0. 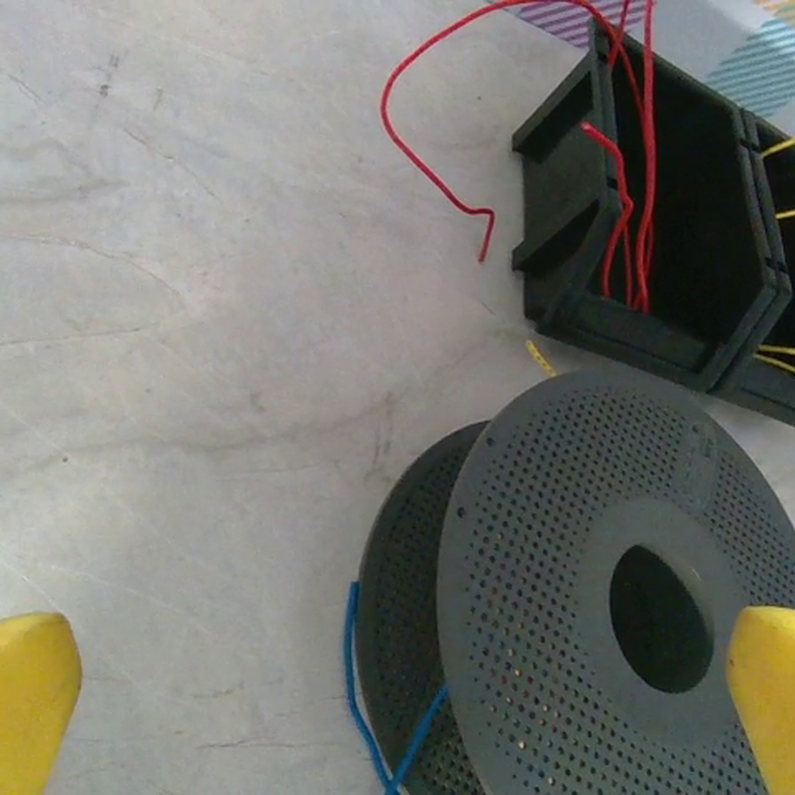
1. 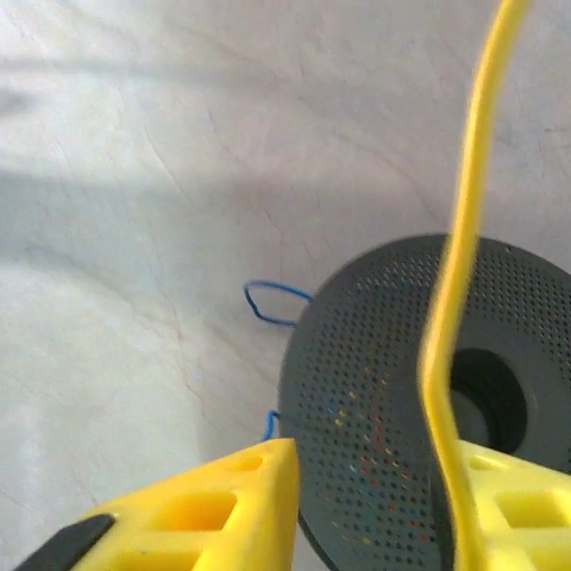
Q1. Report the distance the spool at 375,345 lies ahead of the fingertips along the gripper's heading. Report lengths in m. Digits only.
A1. 0.128

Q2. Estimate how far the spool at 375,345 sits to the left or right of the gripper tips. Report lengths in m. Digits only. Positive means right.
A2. +0.007

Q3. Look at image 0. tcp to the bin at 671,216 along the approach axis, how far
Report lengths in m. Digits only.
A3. 0.360

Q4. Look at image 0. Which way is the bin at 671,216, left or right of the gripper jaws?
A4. right

